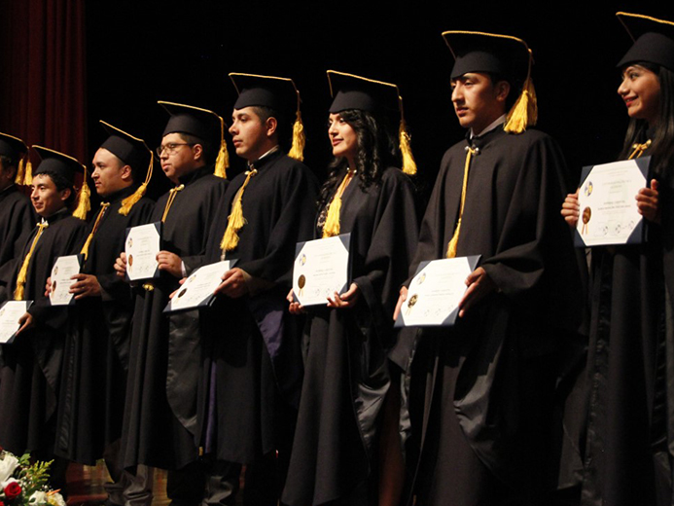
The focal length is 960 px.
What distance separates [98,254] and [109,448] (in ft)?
3.74

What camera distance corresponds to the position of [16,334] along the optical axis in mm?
5615

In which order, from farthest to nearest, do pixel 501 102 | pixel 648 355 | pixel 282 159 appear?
1. pixel 282 159
2. pixel 501 102
3. pixel 648 355

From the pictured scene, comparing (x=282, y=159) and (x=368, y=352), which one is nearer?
(x=368, y=352)

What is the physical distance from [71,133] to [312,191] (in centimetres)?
386

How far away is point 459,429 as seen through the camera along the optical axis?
11.5ft

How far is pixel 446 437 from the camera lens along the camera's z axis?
3.54 m

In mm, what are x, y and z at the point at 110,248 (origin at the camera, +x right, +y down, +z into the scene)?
(-1346, -26, 5689)

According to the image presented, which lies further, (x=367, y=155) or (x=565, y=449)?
(x=367, y=155)

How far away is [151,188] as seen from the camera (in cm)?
786

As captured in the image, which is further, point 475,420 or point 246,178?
point 246,178

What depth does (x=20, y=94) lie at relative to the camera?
803cm

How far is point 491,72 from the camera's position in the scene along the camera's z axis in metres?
3.81

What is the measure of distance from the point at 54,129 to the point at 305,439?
4.73m

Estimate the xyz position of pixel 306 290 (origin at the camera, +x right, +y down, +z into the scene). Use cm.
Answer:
(-13, 16, 412)

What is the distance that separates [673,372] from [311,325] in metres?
1.65

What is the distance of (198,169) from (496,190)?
7.20ft

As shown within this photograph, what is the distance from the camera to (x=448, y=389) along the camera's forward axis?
141 inches

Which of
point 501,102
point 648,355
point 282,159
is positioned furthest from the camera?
point 282,159

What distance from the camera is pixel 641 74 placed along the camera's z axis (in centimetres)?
343

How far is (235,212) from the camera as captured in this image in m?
4.70

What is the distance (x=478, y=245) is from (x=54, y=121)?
17.1ft

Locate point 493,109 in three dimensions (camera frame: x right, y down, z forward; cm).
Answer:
(62, -57, 384)
